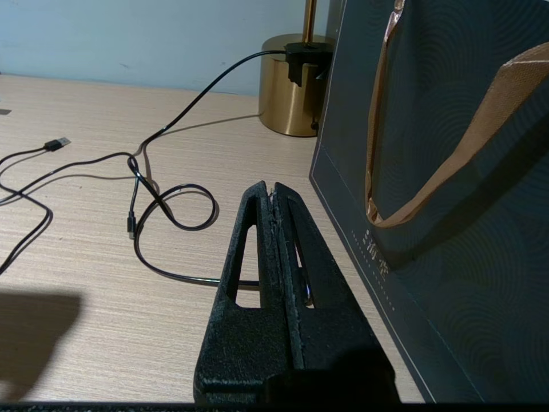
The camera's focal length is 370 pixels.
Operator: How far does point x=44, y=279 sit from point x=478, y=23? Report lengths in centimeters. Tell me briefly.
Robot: roughly 38.4 cm
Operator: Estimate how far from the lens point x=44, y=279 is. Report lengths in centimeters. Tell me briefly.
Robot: About 33.0 cm.
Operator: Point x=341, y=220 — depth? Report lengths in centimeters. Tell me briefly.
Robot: Estimated at 40.8 cm.
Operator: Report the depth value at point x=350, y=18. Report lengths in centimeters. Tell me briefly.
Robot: 32.7 cm.
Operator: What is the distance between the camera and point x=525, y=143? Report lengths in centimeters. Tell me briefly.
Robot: Looks like 18.8 cm.
